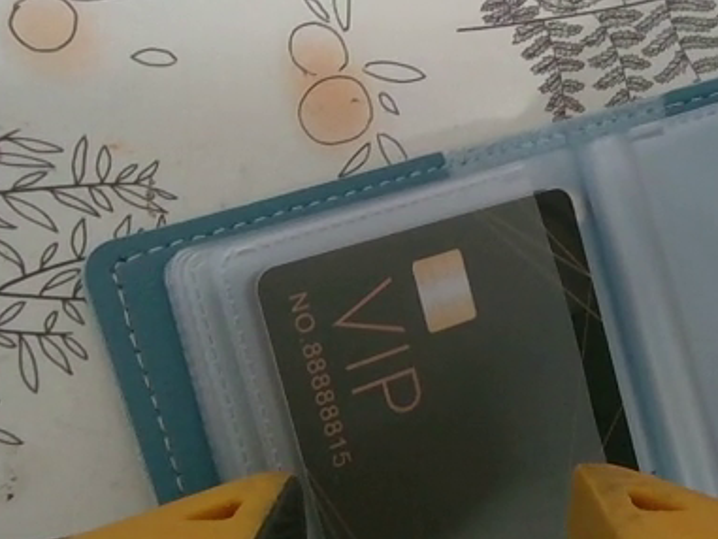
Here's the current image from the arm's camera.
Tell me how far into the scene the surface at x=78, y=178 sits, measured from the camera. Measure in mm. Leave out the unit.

104

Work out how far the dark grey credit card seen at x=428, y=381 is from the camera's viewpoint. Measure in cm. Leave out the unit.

11.0

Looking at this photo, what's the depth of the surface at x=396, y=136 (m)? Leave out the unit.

0.123

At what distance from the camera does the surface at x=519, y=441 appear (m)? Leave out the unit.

0.115

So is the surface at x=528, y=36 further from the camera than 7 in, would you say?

No.

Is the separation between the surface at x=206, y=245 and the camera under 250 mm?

Yes.

